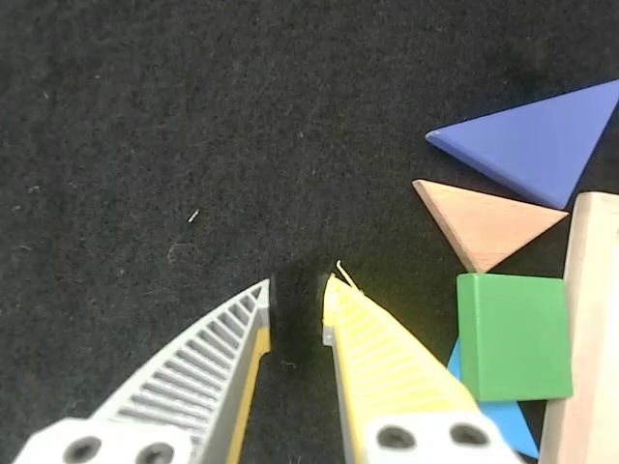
For the green square at pixel (513, 333), the width is 3.3 centimetres.
The distance between the camera and the tan triangle at pixel (484, 223) comes out to 13.3 centimetres.
In camera coordinates, the dark blue triangle at pixel (533, 146) has a depth of 13.7 centimetres.
